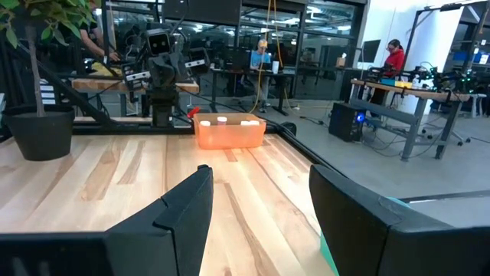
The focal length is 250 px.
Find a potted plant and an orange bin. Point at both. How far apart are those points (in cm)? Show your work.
Potted plant: at (40, 123), depth: about 47.8 cm
Orange bin: at (230, 135), depth: about 64.9 cm
Offset in the image plane: about 35.9 cm
Depth offset = 64.9 - 47.8 = 17.1 cm
Total distance = sqrt(offset in the image plane^2 + depth offset^2) = sqrt(35.9^2 + 17.1^2) = 39.8 cm
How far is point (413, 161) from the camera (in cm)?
292.7
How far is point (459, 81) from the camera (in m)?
2.907
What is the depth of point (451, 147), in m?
3.458
